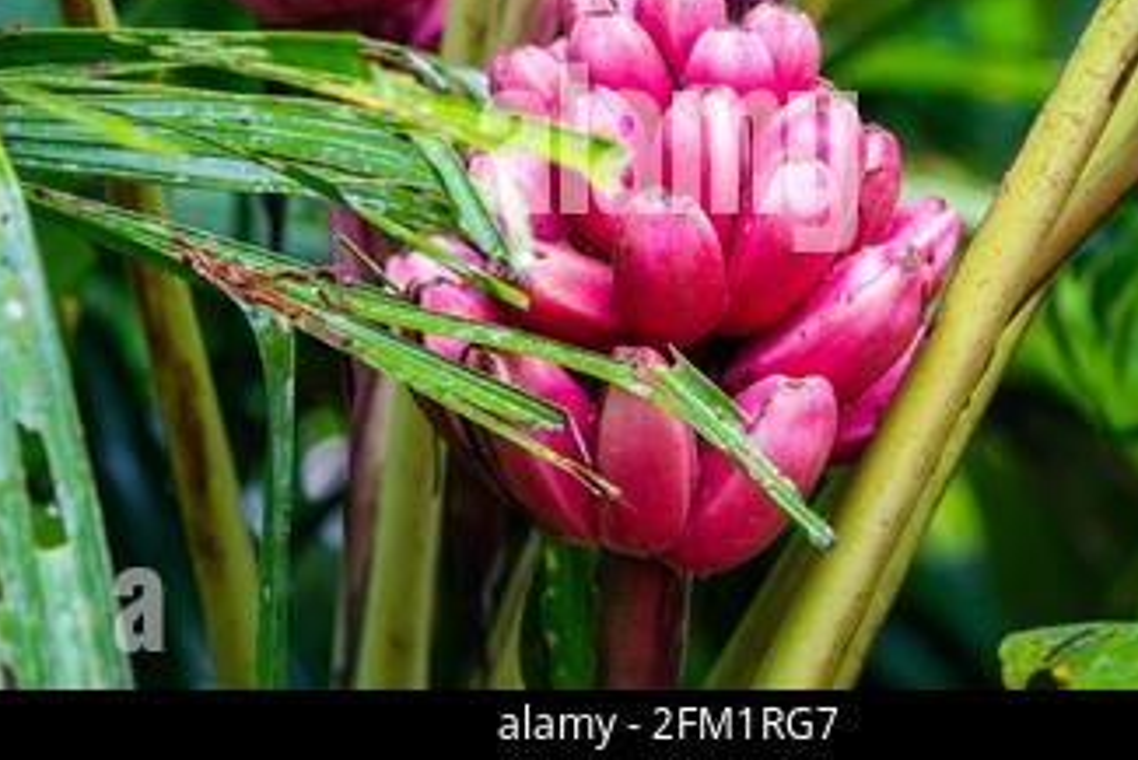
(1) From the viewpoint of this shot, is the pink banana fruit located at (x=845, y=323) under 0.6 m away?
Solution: No.
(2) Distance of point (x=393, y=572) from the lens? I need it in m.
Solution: 1.436 m.
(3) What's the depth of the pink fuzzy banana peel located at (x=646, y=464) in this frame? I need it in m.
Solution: 1.174 m.
